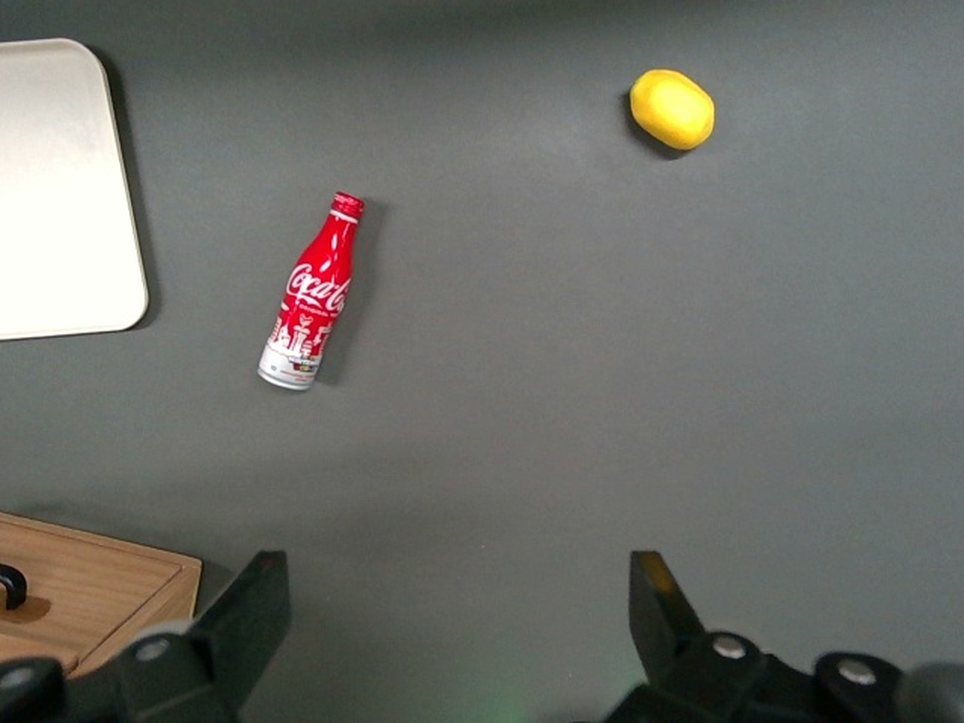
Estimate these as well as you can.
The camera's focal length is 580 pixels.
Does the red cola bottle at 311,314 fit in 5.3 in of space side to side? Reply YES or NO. YES.
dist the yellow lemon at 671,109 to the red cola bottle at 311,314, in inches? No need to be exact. 15 in.
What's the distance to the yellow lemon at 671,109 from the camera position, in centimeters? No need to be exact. 52 cm.
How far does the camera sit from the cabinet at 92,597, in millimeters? 537 mm.
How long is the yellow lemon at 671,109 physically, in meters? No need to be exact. 0.09 m.
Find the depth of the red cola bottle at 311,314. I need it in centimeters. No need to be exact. 54 cm.
